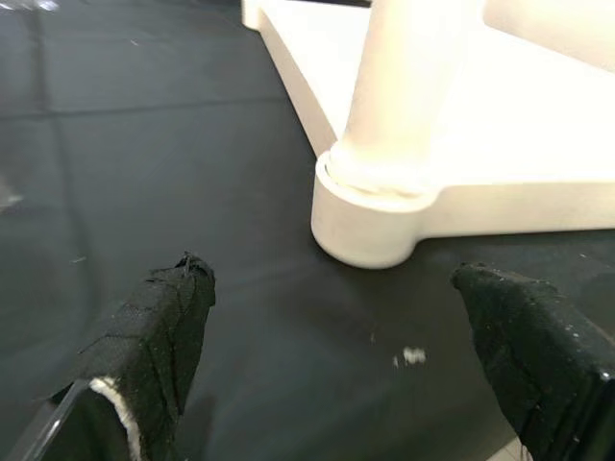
Q: What distance separates the corner socket seen at (370, 216) from the point at (286, 46)?
A: 25.8 cm
Q: Can you estimate how far the point at (419, 344) is from the point at (206, 270)?
A: 10.3 cm
Q: What distance is there between the point at (597, 248) and the point at (275, 323)?
A: 19.6 cm
